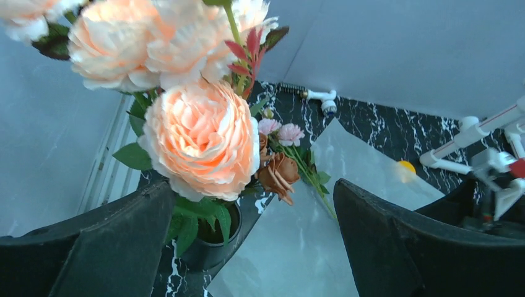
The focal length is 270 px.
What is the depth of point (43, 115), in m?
0.38
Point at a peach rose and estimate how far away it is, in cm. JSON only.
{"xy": [110, 35], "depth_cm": 15.3}
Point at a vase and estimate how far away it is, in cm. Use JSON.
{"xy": [207, 253], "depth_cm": 36.4}
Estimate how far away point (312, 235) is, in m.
0.58
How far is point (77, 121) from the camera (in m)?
0.47
